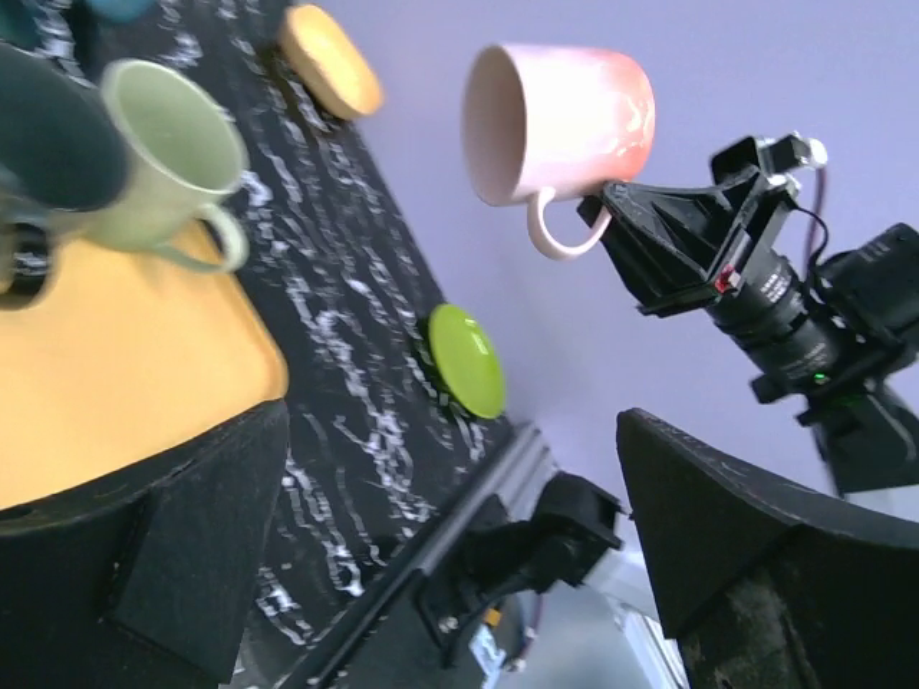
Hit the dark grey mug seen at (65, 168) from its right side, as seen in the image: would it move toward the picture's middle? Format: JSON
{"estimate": "no"}
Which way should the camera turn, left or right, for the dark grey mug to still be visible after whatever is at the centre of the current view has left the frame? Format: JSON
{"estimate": "left"}
